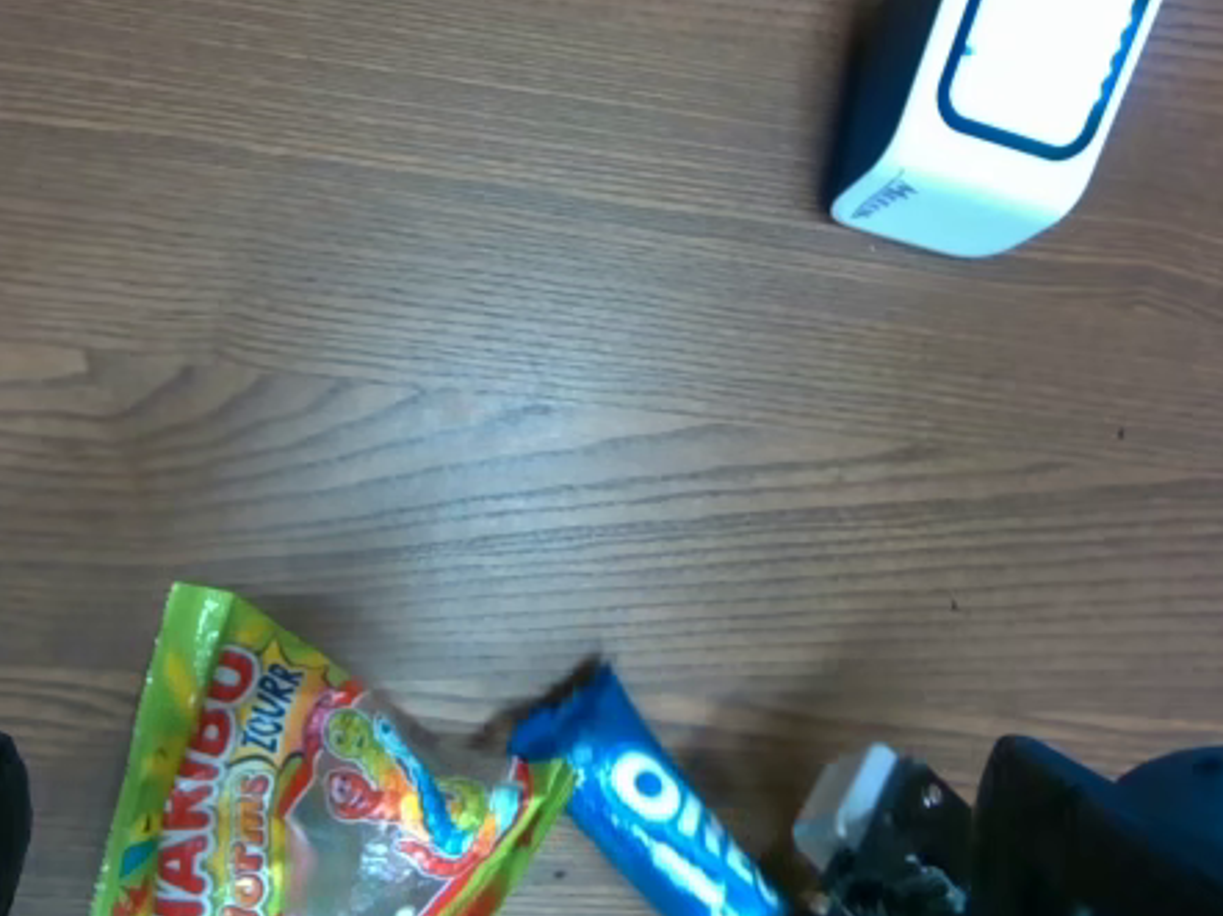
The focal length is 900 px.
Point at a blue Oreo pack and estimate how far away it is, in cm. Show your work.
Pixel: (640, 812)
Opposite edges: (615, 864), (697, 804)
Apparent size = sqrt((697 - 615)^2 + (864 - 804)^2) = 102 px
Actual size ≈ 4.0 cm
Distance = focal length * actual size / apparent size = 900 * 4.0 / 102 = 35.3 cm
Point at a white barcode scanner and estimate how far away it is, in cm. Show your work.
Pixel: (1003, 45)
Opposite edges: (864, 56), (1112, 127)
Apparent size = sqrt((1112 - 864)^2 + (127 - 56)^2) = 258 px
Actual size ≈ 10.3 cm
Distance = focal length * actual size / apparent size = 900 * 10.3 / 258 = 35.9 cm
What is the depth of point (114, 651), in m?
0.347
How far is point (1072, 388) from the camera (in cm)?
43.3
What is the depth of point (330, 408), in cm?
36.6
